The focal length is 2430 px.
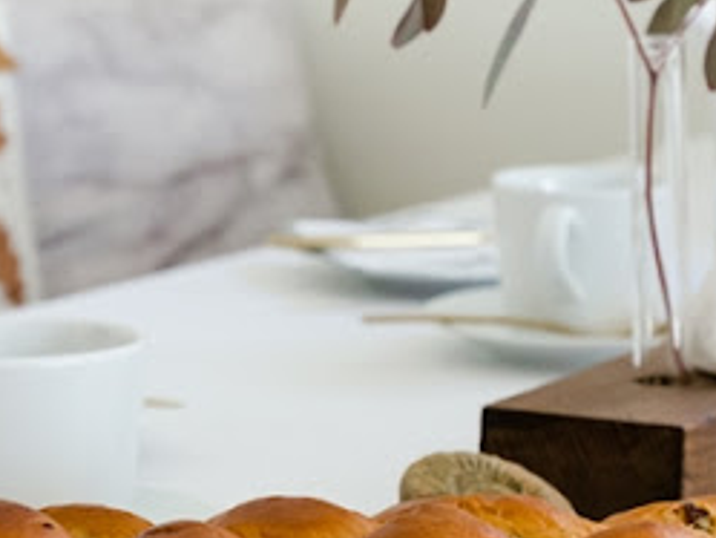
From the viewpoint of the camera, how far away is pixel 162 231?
8.10ft

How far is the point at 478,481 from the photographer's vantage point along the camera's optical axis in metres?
0.84

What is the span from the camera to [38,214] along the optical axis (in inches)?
93.9

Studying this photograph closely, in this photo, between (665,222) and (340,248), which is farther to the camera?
(340,248)

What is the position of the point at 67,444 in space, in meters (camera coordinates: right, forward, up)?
(-0.10, 0.86, -0.06)

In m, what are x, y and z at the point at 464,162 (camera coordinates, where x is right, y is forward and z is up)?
(0.12, 2.66, 0.12)

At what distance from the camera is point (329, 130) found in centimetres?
277

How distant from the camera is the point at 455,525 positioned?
66 centimetres

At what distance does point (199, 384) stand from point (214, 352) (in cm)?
8

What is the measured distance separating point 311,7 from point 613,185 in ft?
4.80

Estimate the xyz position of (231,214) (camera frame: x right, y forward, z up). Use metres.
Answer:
(-0.13, 2.53, 0.06)

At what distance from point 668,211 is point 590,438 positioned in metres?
0.21

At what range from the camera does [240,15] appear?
8.39 ft

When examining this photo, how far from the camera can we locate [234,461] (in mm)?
1053

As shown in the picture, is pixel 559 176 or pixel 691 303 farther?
pixel 559 176

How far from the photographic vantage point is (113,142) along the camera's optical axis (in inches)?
95.5

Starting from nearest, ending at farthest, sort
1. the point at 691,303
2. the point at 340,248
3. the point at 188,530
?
the point at 188,530 → the point at 691,303 → the point at 340,248

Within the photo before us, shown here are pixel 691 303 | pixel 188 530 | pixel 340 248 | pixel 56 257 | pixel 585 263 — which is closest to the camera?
pixel 188 530

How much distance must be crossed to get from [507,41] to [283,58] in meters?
1.64

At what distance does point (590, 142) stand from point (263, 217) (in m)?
0.35

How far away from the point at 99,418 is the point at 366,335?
46 centimetres

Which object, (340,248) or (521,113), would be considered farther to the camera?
(521,113)

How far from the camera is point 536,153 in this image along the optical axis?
258 cm
